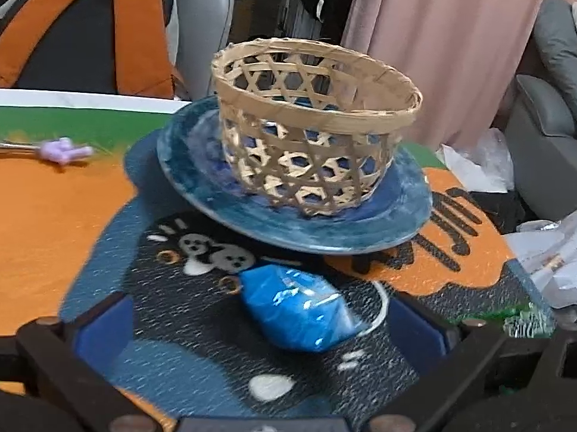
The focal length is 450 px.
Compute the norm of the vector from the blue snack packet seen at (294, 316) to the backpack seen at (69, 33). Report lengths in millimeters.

517 millimeters

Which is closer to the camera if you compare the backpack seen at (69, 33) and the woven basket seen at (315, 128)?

the woven basket

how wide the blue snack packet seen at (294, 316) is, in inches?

1.8 inches

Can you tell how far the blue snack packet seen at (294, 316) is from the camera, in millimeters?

165 millimeters

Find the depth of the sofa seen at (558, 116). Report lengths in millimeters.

1437 millimeters

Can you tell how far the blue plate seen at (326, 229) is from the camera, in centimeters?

20.5 centimeters

